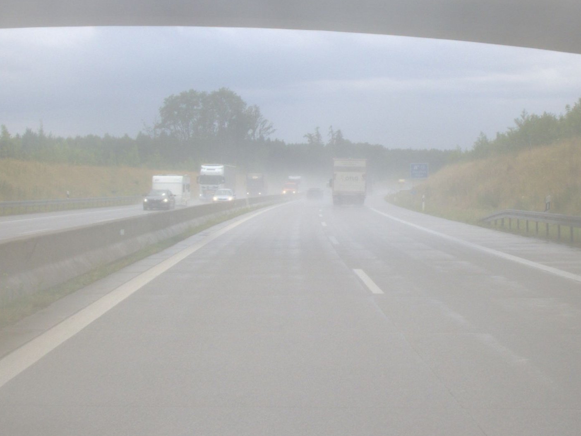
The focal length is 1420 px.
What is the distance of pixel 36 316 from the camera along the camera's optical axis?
16294mm

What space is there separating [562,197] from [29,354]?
3387cm

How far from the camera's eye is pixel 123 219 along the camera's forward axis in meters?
30.1

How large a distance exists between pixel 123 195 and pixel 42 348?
17217mm

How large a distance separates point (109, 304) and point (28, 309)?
90.0 inches

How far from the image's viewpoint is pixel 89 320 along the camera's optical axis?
52.0 feet

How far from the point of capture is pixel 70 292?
19623mm

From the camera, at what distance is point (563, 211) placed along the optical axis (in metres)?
44.6

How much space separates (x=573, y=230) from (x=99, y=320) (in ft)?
102

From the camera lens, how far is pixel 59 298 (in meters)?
18.0

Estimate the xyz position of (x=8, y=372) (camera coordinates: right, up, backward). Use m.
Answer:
(-2.31, -1.25, -11.62)

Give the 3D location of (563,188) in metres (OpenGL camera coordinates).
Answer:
(8.59, 0.92, -44.53)

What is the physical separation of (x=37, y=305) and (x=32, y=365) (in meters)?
4.68

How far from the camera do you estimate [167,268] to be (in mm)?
25689

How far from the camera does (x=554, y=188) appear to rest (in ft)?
147

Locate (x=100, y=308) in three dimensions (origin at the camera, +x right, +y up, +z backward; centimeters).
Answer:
(-231, -110, -1726)

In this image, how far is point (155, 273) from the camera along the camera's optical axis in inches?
949

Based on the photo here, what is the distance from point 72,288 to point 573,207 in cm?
2708
